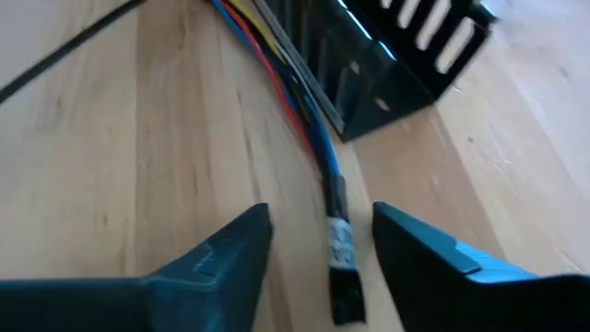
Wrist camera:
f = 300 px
Operator: What's the distance to the point at (110, 66) from the camera position, in centimeters? Tell me briefly.
Robot: From the lens, the point at (110, 66) is about 12.0 centimetres away.
Operator: What's the distance to the point at (377, 168) from the camera position, in centimeters? Tell me briefly.
Robot: From the lens, the point at (377, 168) is about 11.0 centimetres away.
Operator: What's the distance to the point at (294, 278) from the camera position, in centimeters? Tell me briefly.
Robot: From the lens, the point at (294, 278) is about 9.6 centimetres away.
